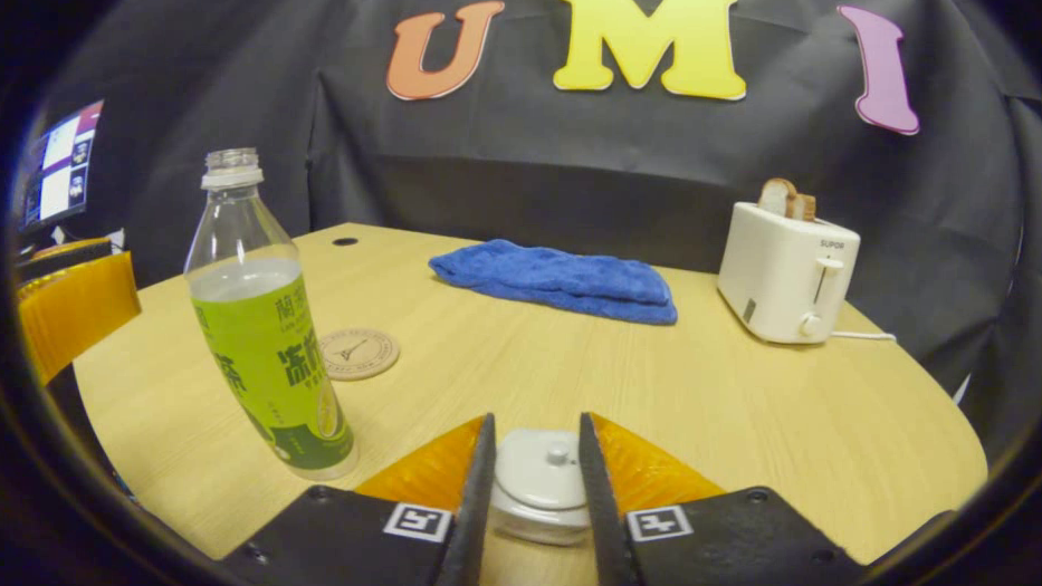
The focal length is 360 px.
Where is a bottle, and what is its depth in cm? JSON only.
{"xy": [267, 332], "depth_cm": 11.7}
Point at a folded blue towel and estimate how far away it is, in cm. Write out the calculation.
Location: (557, 279)
Edge pixels: (429, 260), (671, 297)
Size in the image = sqrt((671 - 429)^2 + (297 - 260)^2) = 245 px
Physical size ≈ 35.2 cm
Distance = focal length * physical size / size in the image = 360 * 35.2 / 245 = 51.7 cm
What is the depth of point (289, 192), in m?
0.787
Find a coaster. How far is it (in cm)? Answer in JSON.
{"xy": [359, 353], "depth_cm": 29.5}
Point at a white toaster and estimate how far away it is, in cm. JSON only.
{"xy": [789, 270], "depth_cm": 33.5}
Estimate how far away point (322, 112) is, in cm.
76.0
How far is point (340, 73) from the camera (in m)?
0.728
